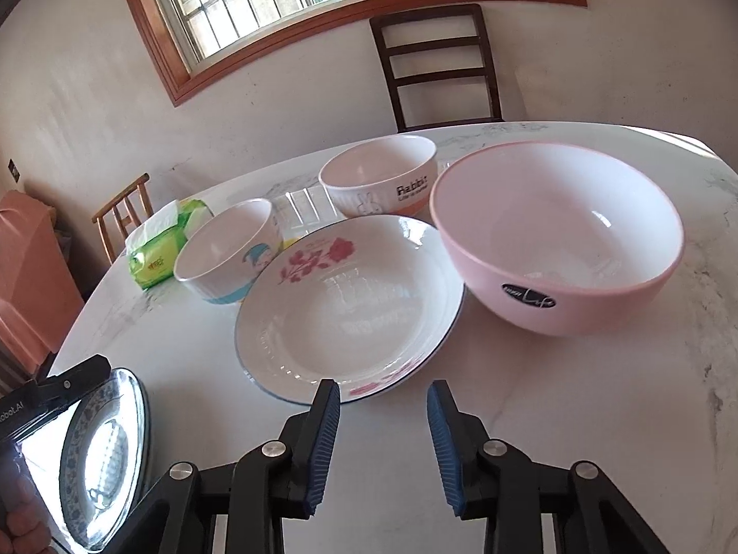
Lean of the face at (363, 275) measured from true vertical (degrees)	84
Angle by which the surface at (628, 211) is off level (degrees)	58
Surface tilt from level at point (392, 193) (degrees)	88
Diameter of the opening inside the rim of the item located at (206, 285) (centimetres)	10.7
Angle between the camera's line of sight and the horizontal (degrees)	41
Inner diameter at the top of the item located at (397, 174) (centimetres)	10.8
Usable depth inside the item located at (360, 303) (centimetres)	2.9
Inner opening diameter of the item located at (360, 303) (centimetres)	15.9
